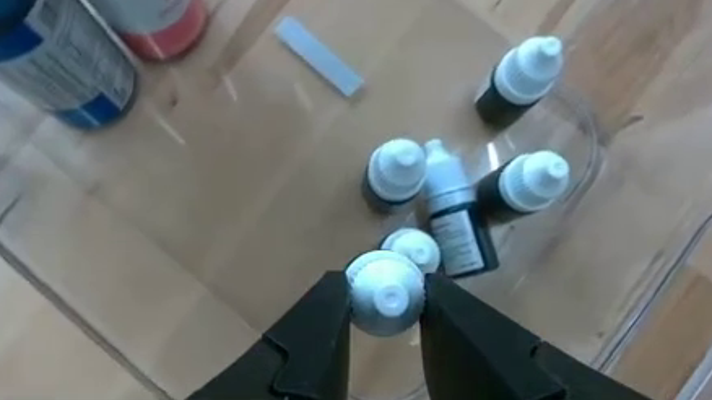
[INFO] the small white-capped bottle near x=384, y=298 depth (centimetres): 9.5
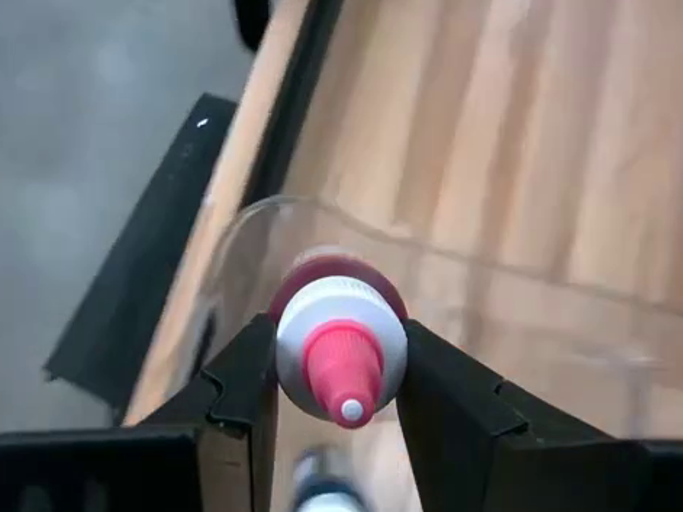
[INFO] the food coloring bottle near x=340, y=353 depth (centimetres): 8.7
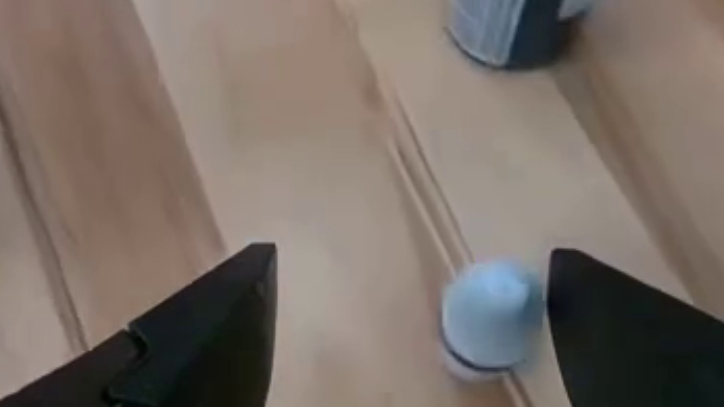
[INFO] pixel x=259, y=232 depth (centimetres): 15.8
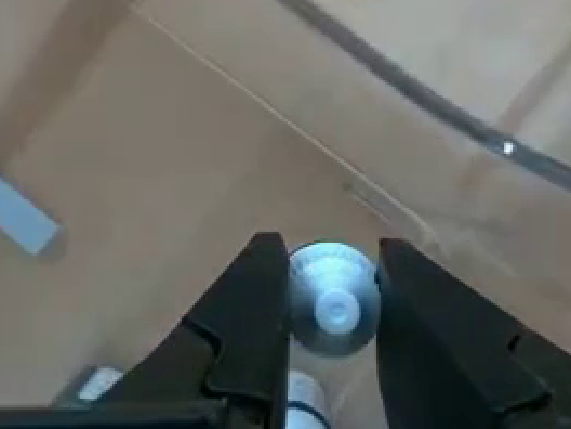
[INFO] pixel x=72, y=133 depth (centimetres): 16.6
